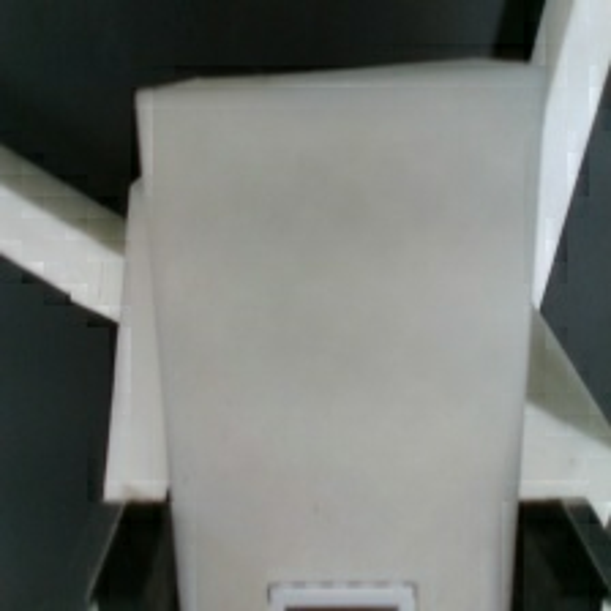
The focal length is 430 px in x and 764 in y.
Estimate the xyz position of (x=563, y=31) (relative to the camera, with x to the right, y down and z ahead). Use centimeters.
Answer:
(10.7, -6.4, 18.3)

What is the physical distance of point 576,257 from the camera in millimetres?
225

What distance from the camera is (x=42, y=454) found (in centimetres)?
26.9

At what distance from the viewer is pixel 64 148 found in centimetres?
23.5

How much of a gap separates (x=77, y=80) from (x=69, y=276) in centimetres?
6.2

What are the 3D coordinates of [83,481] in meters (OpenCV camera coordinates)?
(-0.143, 0.064, 0.272)

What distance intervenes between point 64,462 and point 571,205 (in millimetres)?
303

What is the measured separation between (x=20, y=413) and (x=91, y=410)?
0.04 m

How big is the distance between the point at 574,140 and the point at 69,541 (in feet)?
1.03

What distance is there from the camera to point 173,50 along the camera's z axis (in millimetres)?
223

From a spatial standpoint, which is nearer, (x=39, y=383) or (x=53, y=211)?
(x=53, y=211)

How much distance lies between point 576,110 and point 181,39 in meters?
0.19

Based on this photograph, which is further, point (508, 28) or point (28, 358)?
point (28, 358)

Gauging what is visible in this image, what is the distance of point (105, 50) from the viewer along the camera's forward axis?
22.6 cm

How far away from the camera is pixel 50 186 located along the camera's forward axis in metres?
0.22

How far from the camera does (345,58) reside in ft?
0.71

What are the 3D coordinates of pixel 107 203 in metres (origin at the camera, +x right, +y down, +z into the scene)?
(-0.111, -0.030, 0.238)

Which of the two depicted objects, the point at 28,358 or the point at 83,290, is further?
the point at 28,358

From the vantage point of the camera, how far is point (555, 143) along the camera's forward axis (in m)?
0.19

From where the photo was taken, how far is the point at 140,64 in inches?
8.87

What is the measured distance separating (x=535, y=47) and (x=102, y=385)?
0.26 metres
